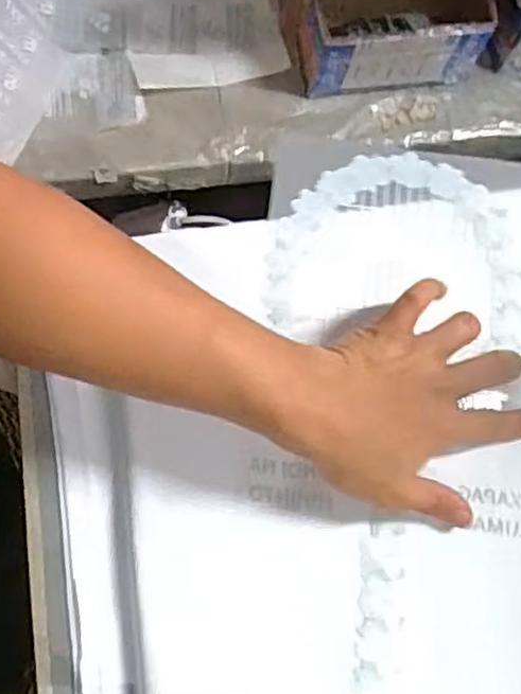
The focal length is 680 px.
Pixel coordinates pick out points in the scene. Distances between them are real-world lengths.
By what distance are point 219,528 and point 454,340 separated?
0.597 ft

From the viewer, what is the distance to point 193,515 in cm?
42.0

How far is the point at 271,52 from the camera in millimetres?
669

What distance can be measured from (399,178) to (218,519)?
0.268 metres

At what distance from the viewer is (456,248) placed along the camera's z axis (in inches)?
19.11

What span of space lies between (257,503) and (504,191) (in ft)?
0.933

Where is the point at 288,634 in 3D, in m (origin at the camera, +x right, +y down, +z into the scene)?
(0.015, 0.171, 0.405)

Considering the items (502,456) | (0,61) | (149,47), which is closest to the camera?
(502,456)

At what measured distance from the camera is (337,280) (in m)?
0.471

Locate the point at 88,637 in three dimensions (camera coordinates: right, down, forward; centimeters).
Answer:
(-10.5, 17.7, 40.5)

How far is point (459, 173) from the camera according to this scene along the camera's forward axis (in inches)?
19.96

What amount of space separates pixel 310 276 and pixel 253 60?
0.300 meters

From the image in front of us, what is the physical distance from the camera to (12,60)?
0.604 metres

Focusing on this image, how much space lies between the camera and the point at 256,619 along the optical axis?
406 mm

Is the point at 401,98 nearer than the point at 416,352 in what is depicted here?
No

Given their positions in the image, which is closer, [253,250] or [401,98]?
[253,250]

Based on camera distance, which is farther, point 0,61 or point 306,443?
point 0,61

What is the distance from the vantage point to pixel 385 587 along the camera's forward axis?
417 millimetres

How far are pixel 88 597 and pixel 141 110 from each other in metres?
0.434

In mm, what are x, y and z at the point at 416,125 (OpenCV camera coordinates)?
(146, -210, 672)

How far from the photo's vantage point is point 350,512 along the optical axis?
16.78 inches

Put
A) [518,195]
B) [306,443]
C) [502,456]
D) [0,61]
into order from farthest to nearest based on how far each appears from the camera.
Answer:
[0,61]
[518,195]
[502,456]
[306,443]

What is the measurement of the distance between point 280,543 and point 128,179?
0.376 meters
